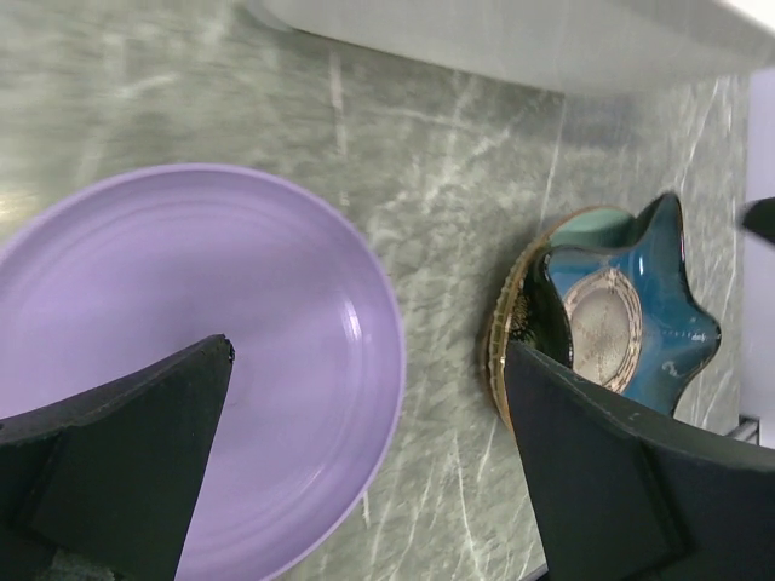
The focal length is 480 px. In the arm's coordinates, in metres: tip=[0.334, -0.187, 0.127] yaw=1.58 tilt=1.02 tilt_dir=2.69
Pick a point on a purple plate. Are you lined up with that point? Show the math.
Purple plate: pixel (165, 257)
Going straight down, the gripper lands at: (245, 324)
Offset right in the picture ~ -0.039 m
Offset up in the picture ~ 0.032 m
Picture right, in the arm's axes = (cos(yaw), sin(yaw)) = (cos(1.58), sin(1.58)) = (-0.009, 1.000)
Picture up, in the arm's axes = (-sin(yaw), cos(yaw)) = (-1.000, -0.009)
Move = offset right * picture right + offset up * picture up = -0.039 * (-0.009, 1.000) + 0.032 * (-1.000, -0.009) = (-0.032, -0.039) m
Goal = tip + move = (0.334, -0.187) + (-0.032, -0.039) = (0.302, -0.226) m
Length of the move = sqrt((-0.032)**2 + (-0.039)**2) = 0.050 m
Lined up (within 0.02 m)? 0.050 >= 0.02, so no
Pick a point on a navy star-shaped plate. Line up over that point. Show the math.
Navy star-shaped plate: pixel (644, 338)
Going straight down, the gripper lands at: (245, 324)
Offset right in the picture ~ 0.304 m
Offset up in the picture ~ -0.019 m
Picture right, in the arm's axes = (cos(yaw), sin(yaw)) = (cos(1.58), sin(1.58)) = (-0.009, 1.000)
Picture up, in the arm's axes = (-sin(yaw), cos(yaw)) = (-1.000, -0.009)
Move = offset right * picture right + offset up * picture up = 0.304 * (-0.009, 1.000) + (-0.019) * (-1.000, -0.009) = (0.016, 0.304) m
Goal = tip + move = (0.334, -0.187) + (0.016, 0.304) = (0.350, 0.117) m
Length of the move = sqrt(0.016**2 + 0.304**2) = 0.304 m
Lined up before moving (within 0.02 m)? 0.304 >= 0.02, so no
